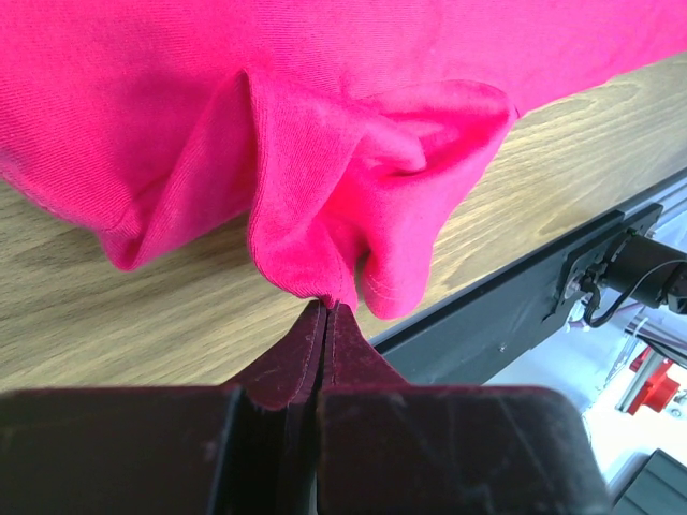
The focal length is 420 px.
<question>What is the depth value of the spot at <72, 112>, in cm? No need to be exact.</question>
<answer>11 centimetres</answer>
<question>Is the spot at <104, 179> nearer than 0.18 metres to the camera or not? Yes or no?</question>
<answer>yes</answer>
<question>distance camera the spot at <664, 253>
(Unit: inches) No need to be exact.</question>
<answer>16 inches</answer>
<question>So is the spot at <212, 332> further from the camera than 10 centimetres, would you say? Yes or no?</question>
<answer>yes</answer>
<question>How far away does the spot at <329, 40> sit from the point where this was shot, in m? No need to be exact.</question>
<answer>0.14 metres</answer>
